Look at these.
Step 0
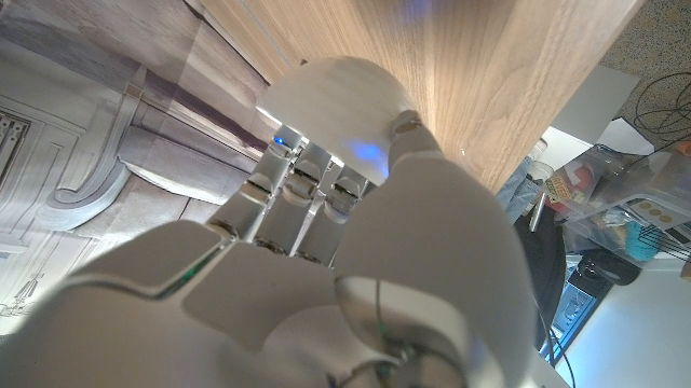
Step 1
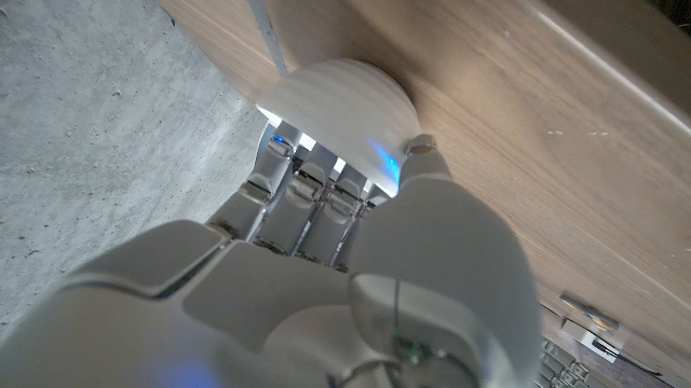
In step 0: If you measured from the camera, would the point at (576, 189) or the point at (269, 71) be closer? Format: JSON {"result": "point at (269, 71)"}
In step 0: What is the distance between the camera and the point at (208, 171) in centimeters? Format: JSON {"result_cm": 69.1}
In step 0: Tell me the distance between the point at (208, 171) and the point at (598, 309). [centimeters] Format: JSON {"result_cm": 237.2}
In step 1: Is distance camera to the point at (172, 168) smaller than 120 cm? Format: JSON {"result": true}
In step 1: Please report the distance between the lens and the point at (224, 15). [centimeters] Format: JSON {"result_cm": 24.7}
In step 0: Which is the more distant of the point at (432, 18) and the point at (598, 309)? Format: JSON {"result": "point at (598, 309)"}
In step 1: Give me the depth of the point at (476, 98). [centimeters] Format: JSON {"result_cm": 13.5}
